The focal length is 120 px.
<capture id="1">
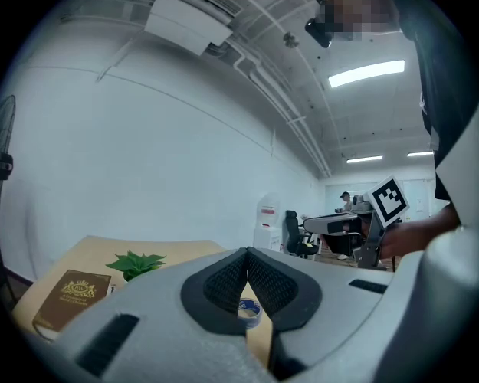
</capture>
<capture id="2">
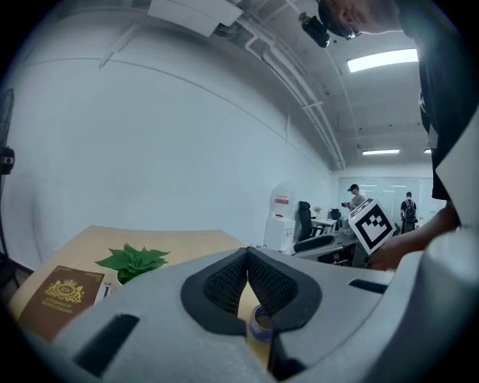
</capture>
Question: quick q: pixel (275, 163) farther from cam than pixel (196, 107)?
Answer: yes

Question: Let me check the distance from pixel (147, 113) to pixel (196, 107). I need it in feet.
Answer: 1.5

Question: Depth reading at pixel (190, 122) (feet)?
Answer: 3.0

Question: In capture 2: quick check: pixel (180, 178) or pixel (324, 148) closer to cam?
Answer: pixel (180, 178)

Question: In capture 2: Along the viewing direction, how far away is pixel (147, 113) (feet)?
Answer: 2.3

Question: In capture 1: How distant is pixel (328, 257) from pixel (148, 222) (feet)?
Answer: 11.4

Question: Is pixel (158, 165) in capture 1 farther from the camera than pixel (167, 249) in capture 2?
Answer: yes

